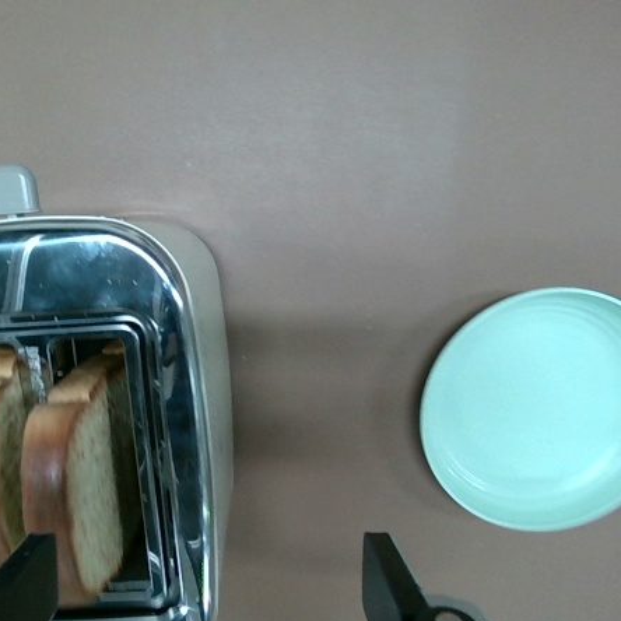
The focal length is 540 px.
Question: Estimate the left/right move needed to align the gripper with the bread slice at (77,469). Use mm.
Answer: left 62 mm

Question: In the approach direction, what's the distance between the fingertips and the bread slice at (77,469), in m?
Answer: 0.069 m

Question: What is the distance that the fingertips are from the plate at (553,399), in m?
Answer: 0.374 m

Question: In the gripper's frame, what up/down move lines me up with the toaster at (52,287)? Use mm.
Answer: up 79 mm

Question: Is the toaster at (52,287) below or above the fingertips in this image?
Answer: above

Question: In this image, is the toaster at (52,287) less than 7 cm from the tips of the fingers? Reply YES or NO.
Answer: NO

